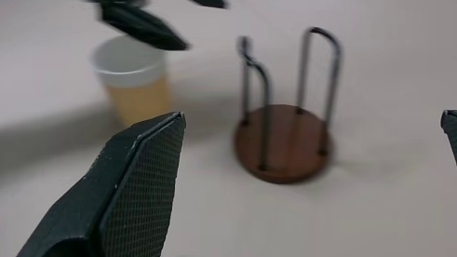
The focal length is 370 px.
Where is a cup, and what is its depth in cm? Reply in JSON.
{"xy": [140, 77], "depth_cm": 34.2}
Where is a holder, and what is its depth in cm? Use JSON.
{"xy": [284, 145], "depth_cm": 36.0}
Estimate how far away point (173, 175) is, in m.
0.094
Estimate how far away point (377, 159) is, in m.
0.356
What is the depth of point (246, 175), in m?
0.335
